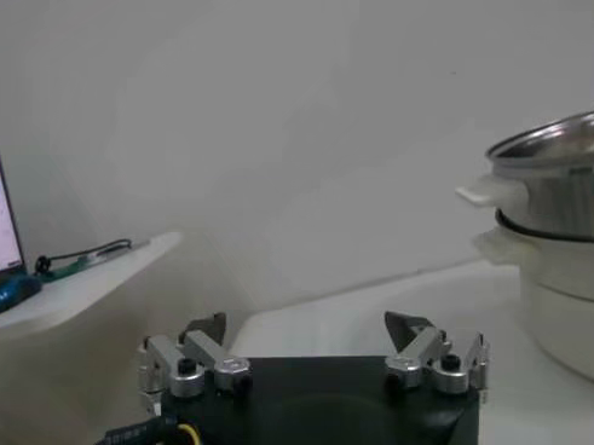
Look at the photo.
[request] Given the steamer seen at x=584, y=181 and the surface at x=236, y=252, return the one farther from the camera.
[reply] surface at x=236, y=252
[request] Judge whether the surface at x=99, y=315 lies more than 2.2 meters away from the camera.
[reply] No
